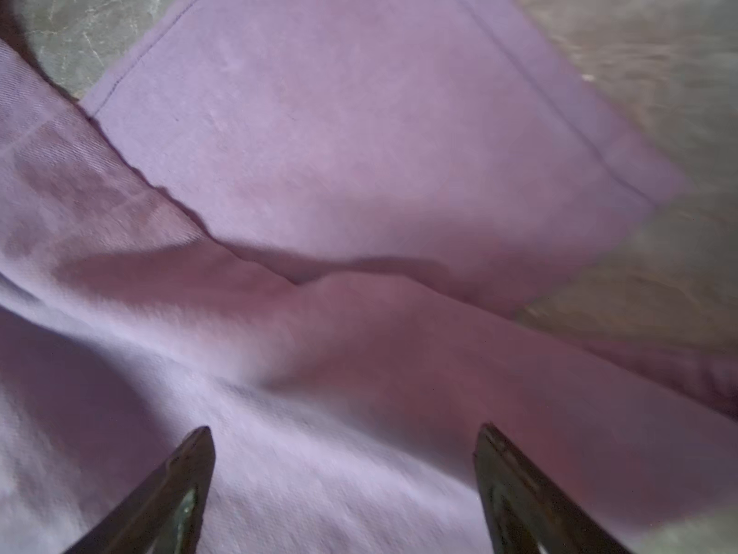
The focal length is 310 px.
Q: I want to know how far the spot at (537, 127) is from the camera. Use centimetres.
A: I'd estimate 14.0 cm.
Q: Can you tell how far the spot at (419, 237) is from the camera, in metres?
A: Maybe 0.143 m.
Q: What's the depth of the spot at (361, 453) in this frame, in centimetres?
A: The depth is 13.4 cm.
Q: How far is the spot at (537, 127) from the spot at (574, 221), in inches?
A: My estimate is 1.6 in.
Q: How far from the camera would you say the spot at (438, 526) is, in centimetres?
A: Estimated at 13.4 cm.
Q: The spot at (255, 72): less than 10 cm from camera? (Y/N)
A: N
